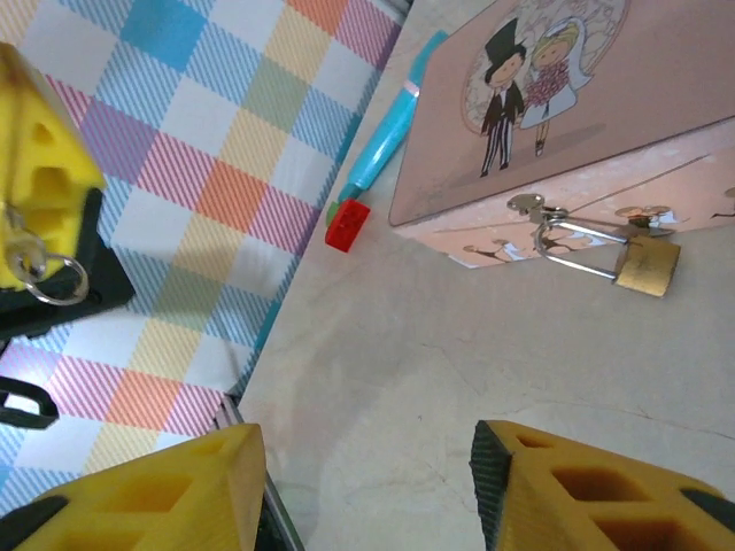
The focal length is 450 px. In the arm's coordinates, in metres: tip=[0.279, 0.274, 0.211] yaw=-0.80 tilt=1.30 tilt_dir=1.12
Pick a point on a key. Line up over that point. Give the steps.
Key: pixel (25, 256)
Spot straight below the gripper: right of the picture
Offset right in the picture ≈ -0.055 m
Offset up in the picture ≈ 0.051 m
Picture right, in the arm's axes = (cos(yaw), sin(yaw)) = (cos(-0.80), sin(-0.80)) = (0.697, -0.717)
Picture up, in the arm's axes = (-sin(yaw), cos(yaw)) = (0.717, 0.697)
Move = offset right × picture right + offset up × picture up = -0.055 × (0.697, -0.717) + 0.051 × (0.717, 0.697) = (-0.002, 0.075) m
Goal = tip + move = (0.279, 0.274) + (-0.002, 0.075) = (0.277, 0.349) m
Length of the move = √((-0.002)² + 0.075²) = 0.075 m
Already lined up (within 0.02 m)? 0.075 ≥ 0.02, so no
